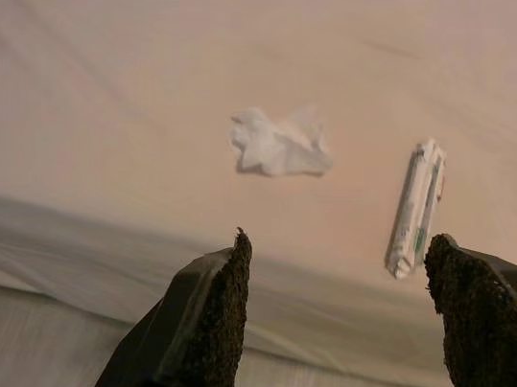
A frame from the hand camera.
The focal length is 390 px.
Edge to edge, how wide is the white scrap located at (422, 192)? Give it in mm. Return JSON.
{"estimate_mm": 27}
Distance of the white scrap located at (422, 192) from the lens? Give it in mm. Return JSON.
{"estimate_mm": 339}
